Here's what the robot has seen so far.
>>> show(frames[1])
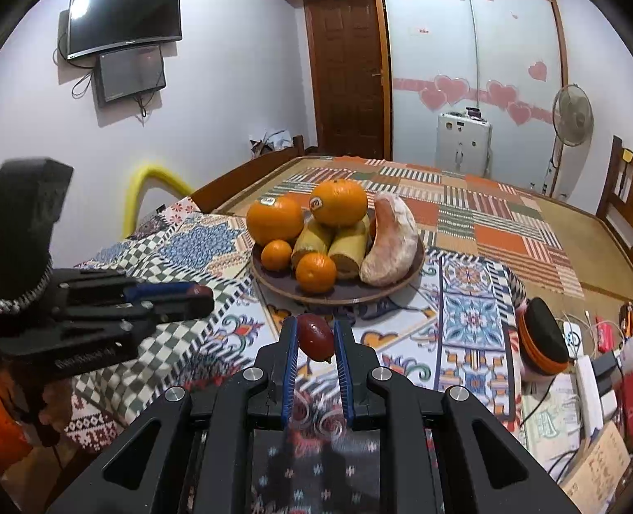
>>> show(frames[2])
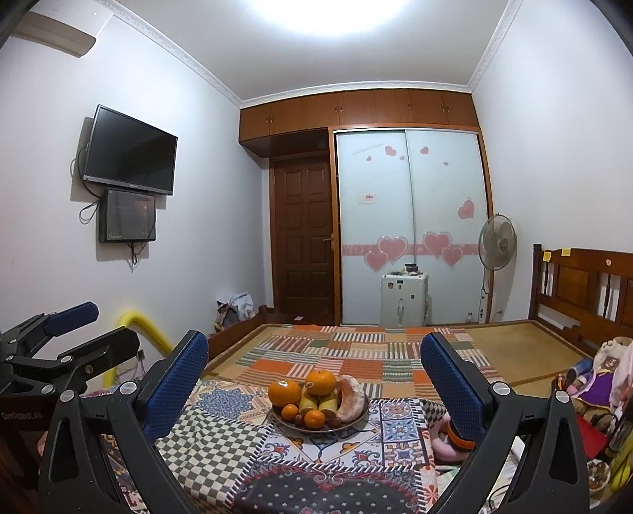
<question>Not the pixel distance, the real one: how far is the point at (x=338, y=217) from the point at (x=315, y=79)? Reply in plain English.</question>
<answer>The vector from the point at (x=338, y=217) to the point at (x=315, y=79) has a length of 1487 mm.</answer>
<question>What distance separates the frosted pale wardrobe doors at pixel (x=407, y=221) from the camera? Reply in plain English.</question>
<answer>From where the picture was taken, the frosted pale wardrobe doors at pixel (x=407, y=221) is about 2243 mm away.</answer>
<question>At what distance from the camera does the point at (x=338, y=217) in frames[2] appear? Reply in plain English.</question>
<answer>The point at (x=338, y=217) in frames[2] is at a depth of 2363 mm.</answer>
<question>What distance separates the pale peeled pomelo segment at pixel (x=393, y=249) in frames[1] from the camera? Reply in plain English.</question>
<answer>The pale peeled pomelo segment at pixel (x=393, y=249) in frames[1] lies at roughly 234 mm from the camera.</answer>
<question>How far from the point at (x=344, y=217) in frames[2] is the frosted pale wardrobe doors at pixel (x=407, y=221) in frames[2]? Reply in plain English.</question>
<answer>From the frosted pale wardrobe doors at pixel (x=407, y=221) in frames[2] to the point at (x=344, y=217) in frames[2] it is 601 mm.</answer>
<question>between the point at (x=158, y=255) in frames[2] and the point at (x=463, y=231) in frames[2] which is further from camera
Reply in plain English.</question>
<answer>Checking the point at (x=158, y=255) in frames[2] against the point at (x=463, y=231) in frames[2], the farther from the camera turns out to be the point at (x=463, y=231) in frames[2].</answer>
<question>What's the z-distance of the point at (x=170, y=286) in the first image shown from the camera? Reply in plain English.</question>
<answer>The distance between the lens and the point at (x=170, y=286) in the first image shown is 163 mm.</answer>
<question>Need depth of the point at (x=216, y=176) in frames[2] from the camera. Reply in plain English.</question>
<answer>The depth of the point at (x=216, y=176) in frames[2] is 2176 mm.</answer>
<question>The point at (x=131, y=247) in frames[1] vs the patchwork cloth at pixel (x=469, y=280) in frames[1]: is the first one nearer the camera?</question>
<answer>no</answer>
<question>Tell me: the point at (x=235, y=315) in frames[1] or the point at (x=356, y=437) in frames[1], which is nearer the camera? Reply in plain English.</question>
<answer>For the point at (x=235, y=315) in frames[1] versus the point at (x=356, y=437) in frames[1], closer to the camera is the point at (x=356, y=437) in frames[1].</answer>
